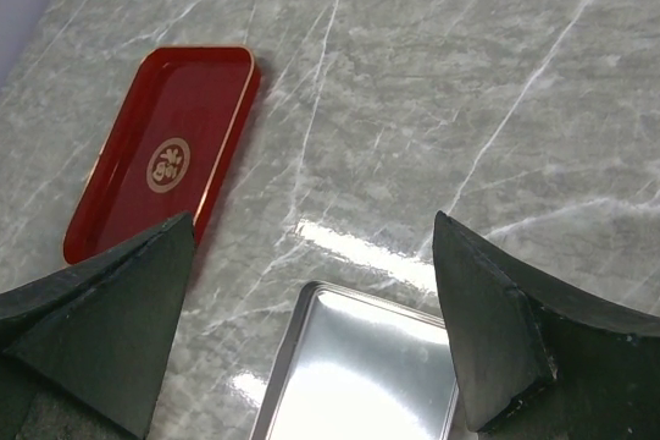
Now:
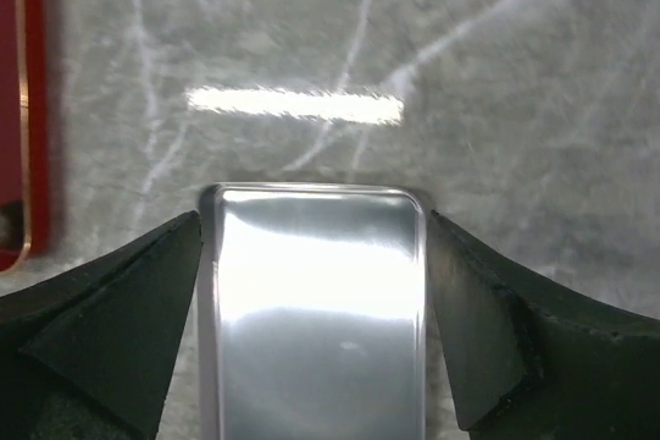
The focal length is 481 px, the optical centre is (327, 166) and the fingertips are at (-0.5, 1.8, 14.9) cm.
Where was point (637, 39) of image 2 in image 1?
out of view
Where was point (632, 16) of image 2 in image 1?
[658, 245]
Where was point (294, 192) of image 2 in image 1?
[374, 305]
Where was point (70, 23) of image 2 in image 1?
[255, 145]
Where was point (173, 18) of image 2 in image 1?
[325, 160]
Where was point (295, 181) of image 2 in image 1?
[377, 297]
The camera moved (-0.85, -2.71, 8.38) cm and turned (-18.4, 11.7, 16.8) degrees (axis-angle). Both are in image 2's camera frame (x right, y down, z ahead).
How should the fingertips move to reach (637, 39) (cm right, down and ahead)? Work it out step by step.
Same point in image 1: out of view, so can't triangulate
Estimated depth ≈ 19.0 cm
Right of the camera ≈ 12.4 cm
Down from the camera ≈ -5.1 cm
From the fingertips = (right, down, depth) - fingertips = (12.4, -5.1, 19.0) - (-0.5, 1.8, 14.9) = (12.9, -6.9, 4.1) cm
Would the fingertips close on that exact spot? no
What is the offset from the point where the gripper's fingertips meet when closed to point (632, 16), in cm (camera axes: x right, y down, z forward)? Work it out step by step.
Same point in image 1: (658, 245)
Lens distortion: small
Corrected for the turn = (658, 245) rotated by (18.4, -11.7, -16.8) degrees = (523, 13)
Disparity in x = 523 - 632 = -109 px
Pixels from centre = 523 - 327 = 196 px
Depth = (focal length · move right - pixels from centre · move ahead) / disparity = (481 · (-0.85) - 196 · 8.38) / (-109) = (-408.85 - 1642.48) / (-109) = -2051.33 / (-109) = 18.8 cm
Right of the camera ≈ 12.1 cm
Down from the camera ≈ -5.9 cm
From the fingertips = (right, down, depth) - fingertips = (12.1, -5.9, 18.8) - (-0.5, 1.8, 14.9) = (12.6, -7.7, 3.9) cm
Would the fingertips close on that exact spot? no
